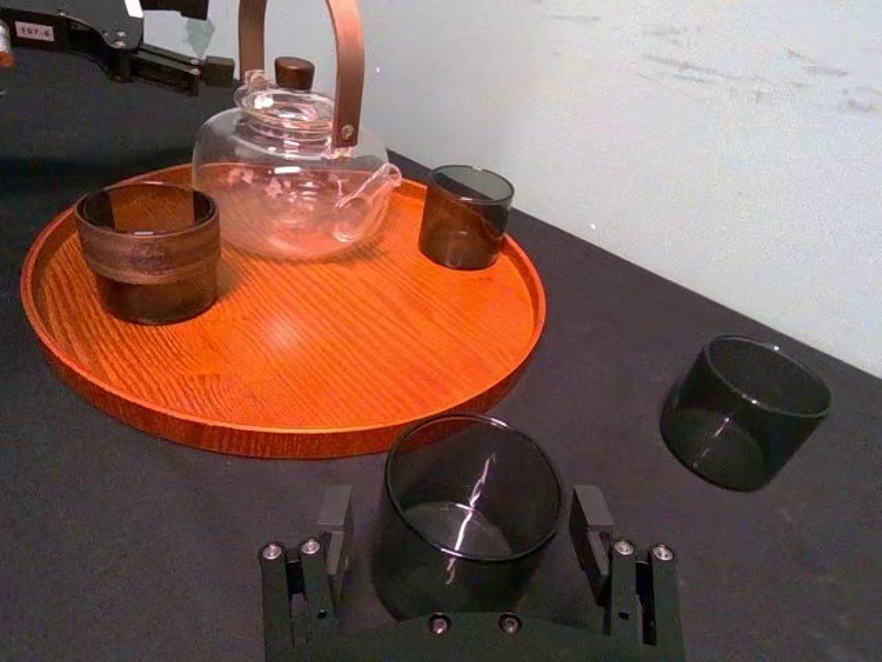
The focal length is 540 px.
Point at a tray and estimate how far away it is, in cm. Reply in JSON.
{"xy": [319, 333], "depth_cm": 32.8}
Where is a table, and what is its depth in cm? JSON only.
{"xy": [139, 581], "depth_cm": 19.9}
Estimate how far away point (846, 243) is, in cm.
39.8
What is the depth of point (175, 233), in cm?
27.8
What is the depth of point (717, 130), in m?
0.42
